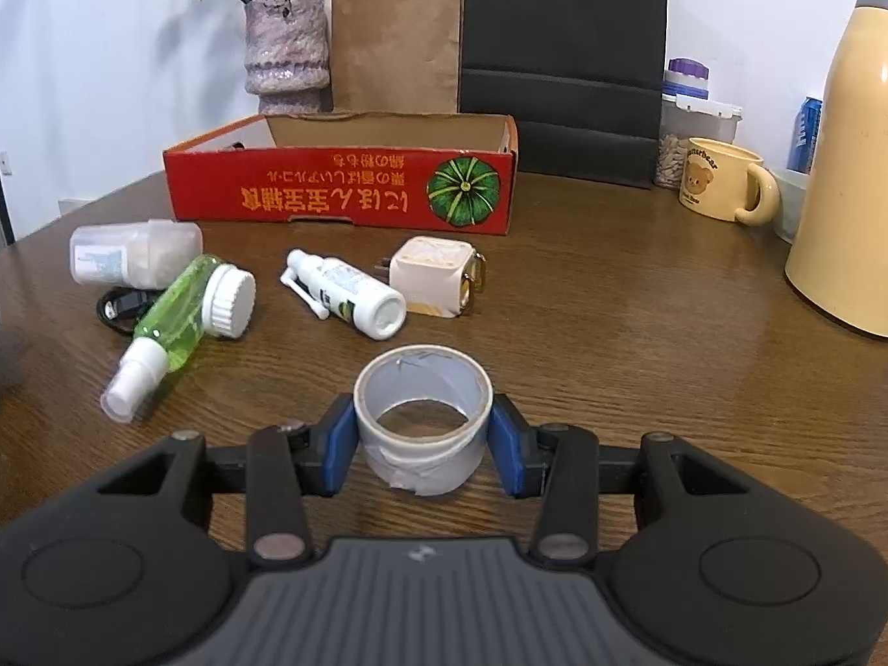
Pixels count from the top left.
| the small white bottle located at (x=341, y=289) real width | 28 mm |
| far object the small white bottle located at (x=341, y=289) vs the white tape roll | the small white bottle |
